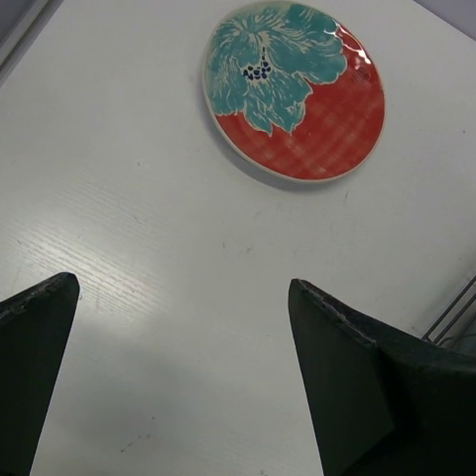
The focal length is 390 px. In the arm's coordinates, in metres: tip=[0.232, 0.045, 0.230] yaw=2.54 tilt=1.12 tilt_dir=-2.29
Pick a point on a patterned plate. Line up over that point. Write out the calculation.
Patterned plate: at (292, 84)
Where the gripper would land: (133, 311)
Offset right in the picture ≈ 0.163 m
Offset up in the picture ≈ 0.250 m
Picture right, in the arm's axes = (cos(yaw), sin(yaw)) = (cos(2.54), sin(2.54)) = (-0.824, 0.566)
Picture up, in the arm's axes = (-sin(yaw), cos(yaw)) = (-0.566, -0.824)
Move = offset right · picture right + offset up · picture up = 0.163 · (-0.824, 0.566) + 0.250 · (-0.566, -0.824) = (-0.276, -0.114) m
Target = tip + move = (0.232, 0.045) + (-0.276, -0.114) = (-0.044, -0.069) m
Length of the move = √((-0.276)² + (-0.114)²) = 0.299 m
Lined up already (within 0.02 m)? 0.299 ≥ 0.02, so no
